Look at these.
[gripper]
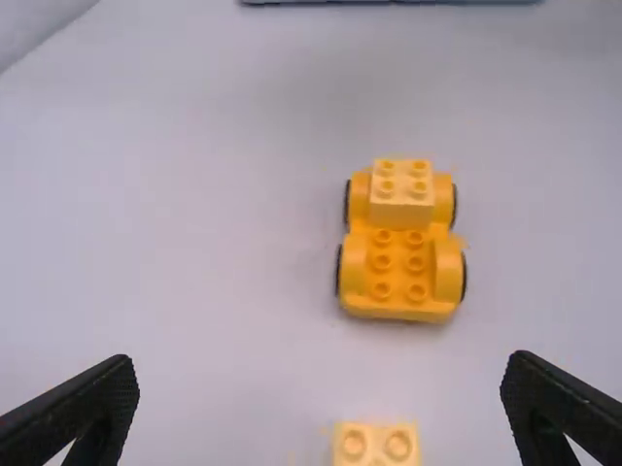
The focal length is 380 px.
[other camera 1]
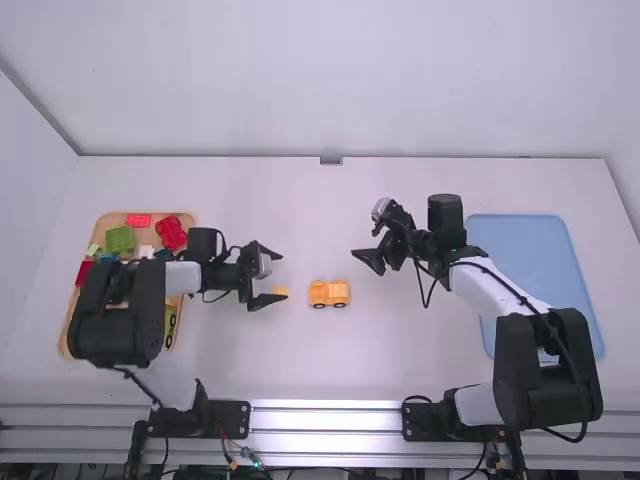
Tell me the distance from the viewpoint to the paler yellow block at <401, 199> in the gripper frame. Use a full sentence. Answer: The paler yellow block at <401, 199> in the gripper frame lies at roughly 18.8 cm from the camera.
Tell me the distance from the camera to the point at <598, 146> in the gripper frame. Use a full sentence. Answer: Along the camera's viewing axis, the point at <598, 146> in the gripper frame is 26.1 cm out.
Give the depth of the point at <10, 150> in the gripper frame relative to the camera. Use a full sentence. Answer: In camera coordinates, the point at <10, 150> in the gripper frame has a depth of 30.8 cm.
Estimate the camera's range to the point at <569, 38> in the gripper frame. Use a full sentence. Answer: From the look of it, the point at <569, 38> in the gripper frame is 35.9 cm from the camera.
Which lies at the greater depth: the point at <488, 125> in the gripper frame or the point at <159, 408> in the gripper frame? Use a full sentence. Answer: Comparing the point at <159, 408> in the gripper frame and the point at <488, 125> in the gripper frame, the more distant object is the point at <488, 125> in the gripper frame.
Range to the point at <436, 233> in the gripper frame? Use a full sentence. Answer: The point at <436, 233> in the gripper frame has a depth from the camera of 19.5 cm.
